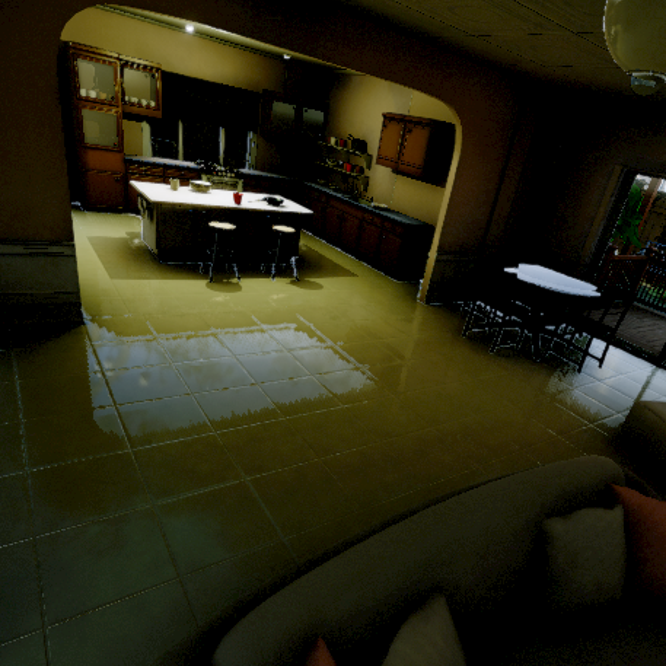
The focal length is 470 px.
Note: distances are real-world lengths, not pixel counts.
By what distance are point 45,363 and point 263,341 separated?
5.53ft

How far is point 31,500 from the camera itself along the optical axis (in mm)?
2400

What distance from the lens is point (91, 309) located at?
459cm

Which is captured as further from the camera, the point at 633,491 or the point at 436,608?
the point at 633,491

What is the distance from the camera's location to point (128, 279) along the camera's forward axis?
5477 mm

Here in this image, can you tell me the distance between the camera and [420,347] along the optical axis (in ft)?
16.2

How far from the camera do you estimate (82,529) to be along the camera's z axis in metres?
2.27

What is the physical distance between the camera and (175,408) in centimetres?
329

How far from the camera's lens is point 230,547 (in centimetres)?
226

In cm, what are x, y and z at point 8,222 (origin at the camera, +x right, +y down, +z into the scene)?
(-237, -79, 377)

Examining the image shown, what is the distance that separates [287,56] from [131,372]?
6.93 meters

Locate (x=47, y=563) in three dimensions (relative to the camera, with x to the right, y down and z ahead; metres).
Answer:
(-1.24, 1.02, 2.08)

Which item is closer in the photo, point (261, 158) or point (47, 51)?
point (47, 51)

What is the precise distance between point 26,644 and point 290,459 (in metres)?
1.51

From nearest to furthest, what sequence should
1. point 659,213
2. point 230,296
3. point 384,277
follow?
point 230,296, point 384,277, point 659,213

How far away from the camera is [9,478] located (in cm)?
252

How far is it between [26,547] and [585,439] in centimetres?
378

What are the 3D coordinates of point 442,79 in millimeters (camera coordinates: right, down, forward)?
(1188, -2667, 5131)

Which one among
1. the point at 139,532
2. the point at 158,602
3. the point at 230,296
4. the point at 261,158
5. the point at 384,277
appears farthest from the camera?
the point at 261,158

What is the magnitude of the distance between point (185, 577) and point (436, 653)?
53.8 inches

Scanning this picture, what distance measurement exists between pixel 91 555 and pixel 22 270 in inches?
104

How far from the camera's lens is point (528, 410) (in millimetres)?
3972

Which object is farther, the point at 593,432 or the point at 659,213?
the point at 659,213
